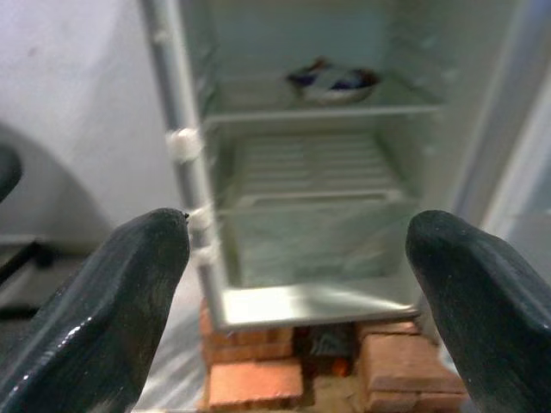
1. Who's farther from the camera here, the spot at pixel (258, 358) or the spot at pixel (217, 146)?
spot at pixel (258, 358)
2. Who's farther from the camera here, the spot at pixel (108, 106) or the spot at pixel (285, 318)?
spot at pixel (108, 106)
3. Who's farther from the camera here, the spot at pixel (186, 228) or the spot at pixel (180, 104)?
spot at pixel (180, 104)
4. Could you work out the distance between the spot at pixel (17, 82) and the spot at pixel (180, 104)? I need it in centimeters. No need to be exact. Leave out the unit.
66
5. Can you tell if the spot at pixel (17, 82) is more than 40cm away from the camera?
Yes
